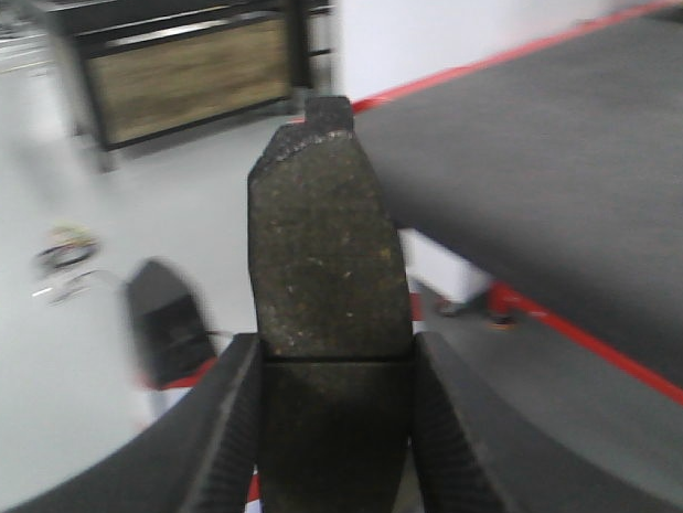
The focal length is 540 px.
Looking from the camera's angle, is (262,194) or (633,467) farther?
(633,467)

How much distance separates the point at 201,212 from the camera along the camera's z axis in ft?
7.46

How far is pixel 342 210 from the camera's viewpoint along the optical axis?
110mm

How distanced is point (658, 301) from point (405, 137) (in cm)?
44.2

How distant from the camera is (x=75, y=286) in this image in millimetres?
1892

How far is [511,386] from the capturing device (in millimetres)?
1446

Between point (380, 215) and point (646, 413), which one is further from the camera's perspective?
point (646, 413)

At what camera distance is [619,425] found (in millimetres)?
1328

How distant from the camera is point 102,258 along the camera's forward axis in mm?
2038

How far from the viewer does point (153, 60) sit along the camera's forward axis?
256.5 centimetres

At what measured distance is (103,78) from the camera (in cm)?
247.4

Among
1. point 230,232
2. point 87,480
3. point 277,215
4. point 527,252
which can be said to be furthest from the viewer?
point 230,232

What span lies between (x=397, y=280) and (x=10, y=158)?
10.975ft

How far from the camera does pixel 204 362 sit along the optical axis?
0.85m

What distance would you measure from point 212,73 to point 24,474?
81.07 inches

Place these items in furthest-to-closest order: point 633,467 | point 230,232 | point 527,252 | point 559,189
point 230,232 > point 633,467 > point 559,189 > point 527,252

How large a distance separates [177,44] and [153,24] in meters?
0.14

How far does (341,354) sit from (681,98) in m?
0.94

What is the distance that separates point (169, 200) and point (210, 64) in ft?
2.66

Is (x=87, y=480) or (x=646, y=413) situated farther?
(x=646, y=413)

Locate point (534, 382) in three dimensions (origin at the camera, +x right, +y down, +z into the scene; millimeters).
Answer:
(504, 328, 1453)

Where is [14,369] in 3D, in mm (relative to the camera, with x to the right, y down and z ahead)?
(-943, 325, 1594)

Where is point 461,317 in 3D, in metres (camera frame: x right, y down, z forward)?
(0.363, 0.184, 1.666)
